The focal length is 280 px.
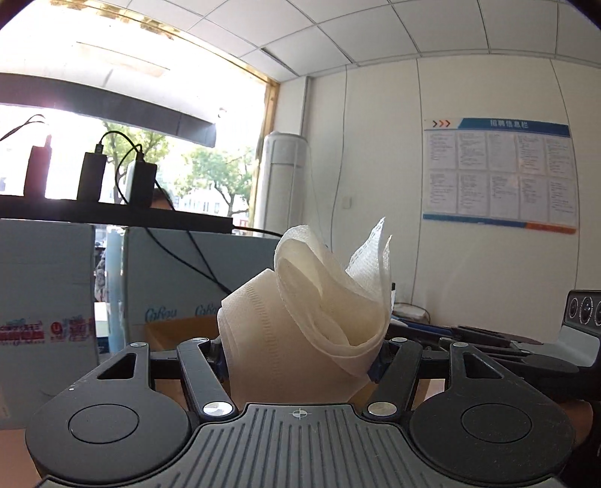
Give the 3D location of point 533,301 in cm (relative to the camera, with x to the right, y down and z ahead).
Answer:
(150.4, 27.5, 133.9)

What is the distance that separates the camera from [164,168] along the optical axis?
305.9 cm

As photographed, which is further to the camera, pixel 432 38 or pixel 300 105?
pixel 300 105

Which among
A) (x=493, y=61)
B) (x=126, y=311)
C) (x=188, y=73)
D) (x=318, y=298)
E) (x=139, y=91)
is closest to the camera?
(x=318, y=298)

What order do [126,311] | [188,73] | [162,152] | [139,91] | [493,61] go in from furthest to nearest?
[162,152] → [139,91] → [188,73] → [493,61] → [126,311]

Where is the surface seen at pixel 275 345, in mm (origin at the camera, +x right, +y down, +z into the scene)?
(-9, 31, 98)

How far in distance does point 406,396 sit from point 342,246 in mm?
2125

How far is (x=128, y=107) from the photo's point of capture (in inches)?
98.55

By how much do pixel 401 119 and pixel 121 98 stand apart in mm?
3056

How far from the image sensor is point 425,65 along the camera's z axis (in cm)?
169.1

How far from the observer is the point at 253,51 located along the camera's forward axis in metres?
1.920

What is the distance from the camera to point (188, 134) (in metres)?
3.189

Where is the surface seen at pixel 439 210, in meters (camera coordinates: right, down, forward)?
(0.943, -0.334, 1.737)

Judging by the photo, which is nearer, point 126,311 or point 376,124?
point 126,311

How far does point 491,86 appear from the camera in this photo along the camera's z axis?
141.5 cm

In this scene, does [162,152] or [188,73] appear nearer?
[188,73]

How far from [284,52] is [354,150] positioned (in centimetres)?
108.6

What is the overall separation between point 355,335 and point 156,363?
73mm

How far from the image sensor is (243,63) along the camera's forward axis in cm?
215.4

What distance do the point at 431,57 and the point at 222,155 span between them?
107.55 inches

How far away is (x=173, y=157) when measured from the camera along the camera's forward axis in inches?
122.58

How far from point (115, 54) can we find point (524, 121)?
140.96 inches

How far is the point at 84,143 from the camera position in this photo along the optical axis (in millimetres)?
2202
